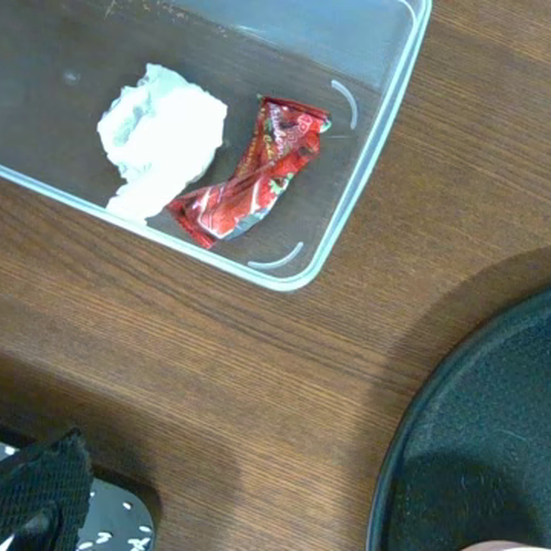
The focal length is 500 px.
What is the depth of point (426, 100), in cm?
35.6
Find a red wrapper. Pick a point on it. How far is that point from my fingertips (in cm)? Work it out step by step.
Where the fingertips would meet: at (328, 452), depth ≈ 9.5 cm
Red wrapper: at (218, 211), depth ≈ 29.7 cm
Forward = object depth - fingertip depth = 29.7 - 9.5 = 20.2 cm
Right of the fingertips ≈ -6.8 cm
Down from the fingertips ≈ -7.2 cm
Distance = √(forward² + right² + down²) = √(20.2² + (-6.8)² + (-7.2)²) = 22.5 cm
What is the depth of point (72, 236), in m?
0.325
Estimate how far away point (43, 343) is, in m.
0.312
